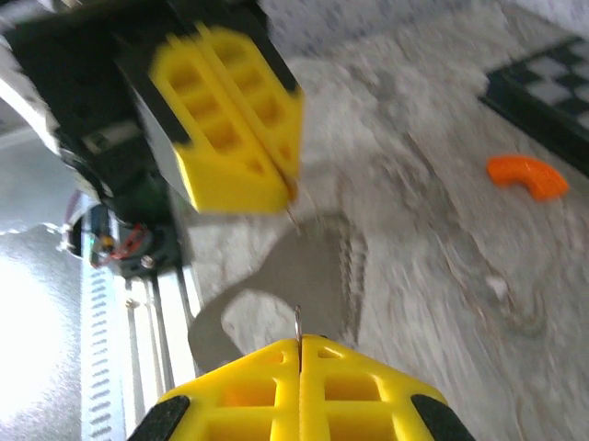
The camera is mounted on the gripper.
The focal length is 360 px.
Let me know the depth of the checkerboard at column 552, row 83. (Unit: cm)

48.3

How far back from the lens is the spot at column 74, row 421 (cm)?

33.1

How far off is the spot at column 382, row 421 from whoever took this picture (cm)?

5.9

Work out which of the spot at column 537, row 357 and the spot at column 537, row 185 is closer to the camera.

spot at column 537, row 357

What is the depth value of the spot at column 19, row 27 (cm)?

11.1

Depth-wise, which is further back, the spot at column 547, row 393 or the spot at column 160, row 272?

spot at column 160, row 272

